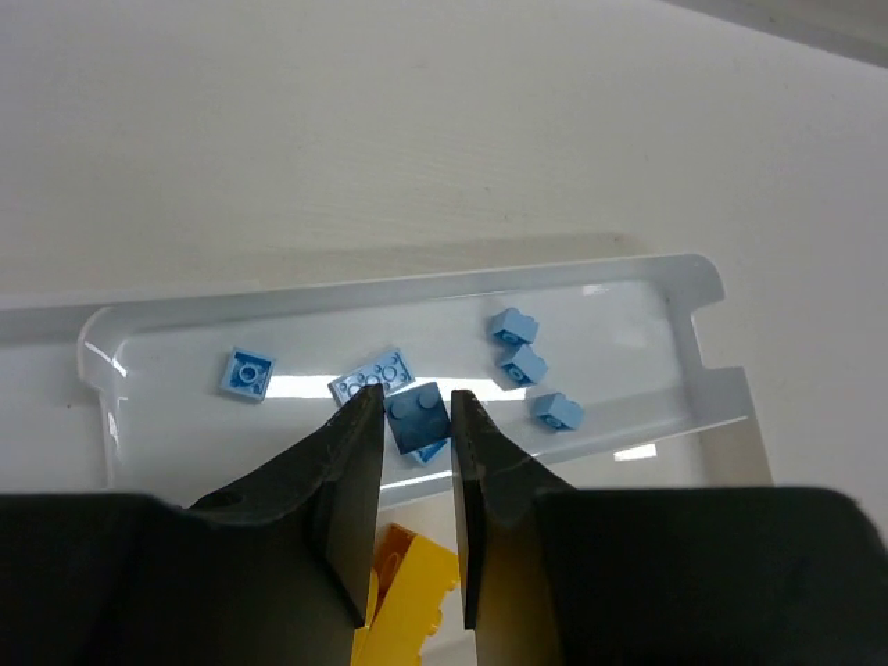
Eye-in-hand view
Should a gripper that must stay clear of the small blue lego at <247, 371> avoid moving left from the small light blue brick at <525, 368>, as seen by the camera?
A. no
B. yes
B
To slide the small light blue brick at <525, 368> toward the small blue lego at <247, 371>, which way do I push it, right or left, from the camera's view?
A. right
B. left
B
